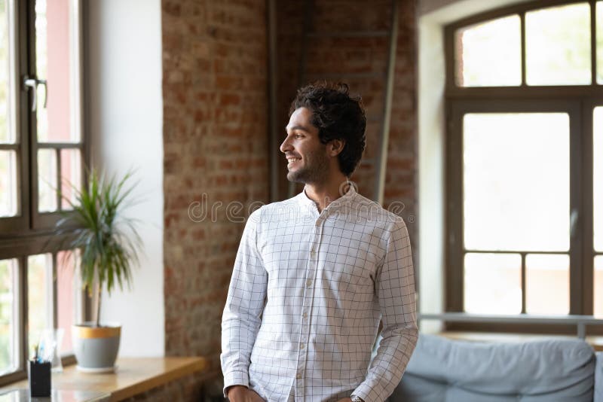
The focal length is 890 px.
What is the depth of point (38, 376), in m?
3.406
